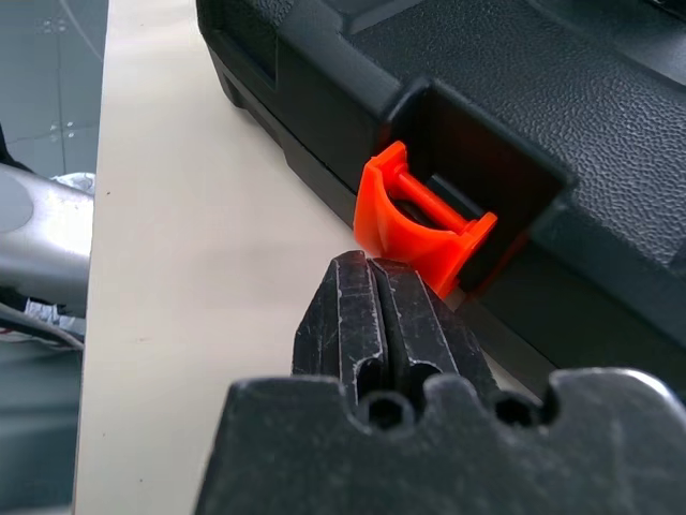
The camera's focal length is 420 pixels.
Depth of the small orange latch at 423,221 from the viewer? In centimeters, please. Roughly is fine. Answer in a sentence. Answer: Relative to the camera, the small orange latch at 423,221 sits at a depth of 10 cm.
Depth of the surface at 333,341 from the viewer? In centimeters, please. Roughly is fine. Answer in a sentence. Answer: Relative to the camera, the surface at 333,341 sits at a depth of 6 cm.
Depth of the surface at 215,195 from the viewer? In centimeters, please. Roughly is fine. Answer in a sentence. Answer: Relative to the camera, the surface at 215,195 sits at a depth of 15 cm.
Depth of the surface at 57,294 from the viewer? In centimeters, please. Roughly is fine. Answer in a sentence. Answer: Relative to the camera, the surface at 57,294 sits at a depth of 30 cm.
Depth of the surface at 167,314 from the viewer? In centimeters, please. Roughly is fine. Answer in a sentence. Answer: Relative to the camera, the surface at 167,314 sits at a depth of 13 cm.
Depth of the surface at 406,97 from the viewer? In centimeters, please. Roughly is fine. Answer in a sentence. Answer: Relative to the camera, the surface at 406,97 sits at a depth of 9 cm.
